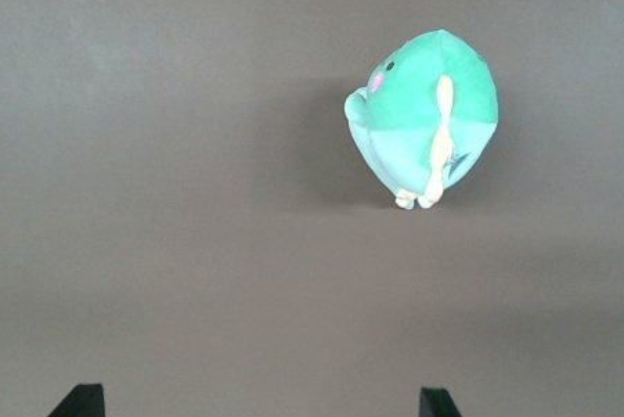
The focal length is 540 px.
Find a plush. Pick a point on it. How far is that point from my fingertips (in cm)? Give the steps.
Where the fingertips would meet: pixel (267, 400), depth ~ 16.4 cm
Plush: pixel (424, 119), depth ~ 40.4 cm
Ahead = object depth - fingertip depth = 40.4 - 16.4 = 24.0 cm
Right of the fingertips ~ 10.2 cm
Down from the fingertips ~ -12.4 cm
Total distance = sqrt(ahead**2 + right**2 + down**2) = sqrt(24.0**2 + 10.2**2 + (-12.4)**2) = 28.9 cm
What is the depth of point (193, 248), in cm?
60.5
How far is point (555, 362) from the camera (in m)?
0.60
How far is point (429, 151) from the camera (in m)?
0.41
